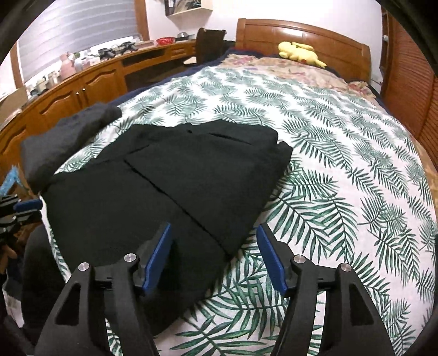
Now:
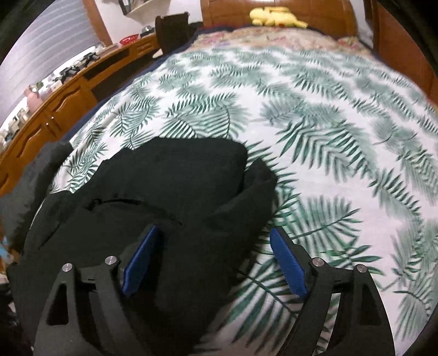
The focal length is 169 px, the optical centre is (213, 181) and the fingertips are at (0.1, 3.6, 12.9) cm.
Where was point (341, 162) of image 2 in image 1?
[328, 158]
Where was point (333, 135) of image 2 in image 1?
[325, 145]
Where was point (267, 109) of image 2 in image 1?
[286, 123]
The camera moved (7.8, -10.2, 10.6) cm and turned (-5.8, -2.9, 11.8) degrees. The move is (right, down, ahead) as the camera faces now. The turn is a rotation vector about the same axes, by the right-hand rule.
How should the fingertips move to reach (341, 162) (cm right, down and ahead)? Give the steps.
Same point in image 1: (328, 158)
Lens distortion: too large to triangulate
Estimated depth: about 16.8 cm
Right of the camera: about 16.2 cm
Down from the camera: about -2.4 cm
From the fingertips = (right, down, depth) - fingertips = (16.2, -2.4, 16.8) - (0.1, 3.6, 12.9) = (16.1, -6.0, 3.9) cm
Would the fingertips close on that exact spot? no
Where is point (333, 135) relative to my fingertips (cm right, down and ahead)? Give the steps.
Same point in image 1: (325, 145)
Lens distortion: too large to triangulate
Estimated depth: about 19.5 cm
Right of the camera: about 17.6 cm
Down from the camera: about -6.7 cm
From the fingertips = (right, down, depth) - fingertips = (17.6, -6.7, 19.5) - (0.1, 3.6, 12.9) = (17.5, -10.3, 6.6) cm
Would the fingertips close on that exact spot? no
